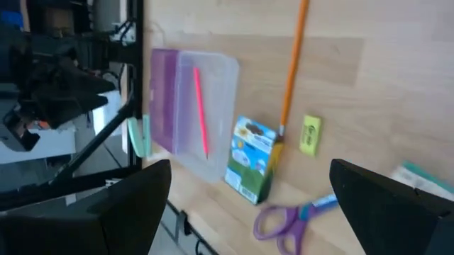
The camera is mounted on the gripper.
**Question:** Suppose the lens faces north horizontally: is the yellow eraser more to the east or west of the image centre?
**Answer:** east

**Question:** If a pan meant to centre the yellow eraser went the right way but far too far, which edge of the view would the yellow eraser drift toward, right or left?
**Answer:** left

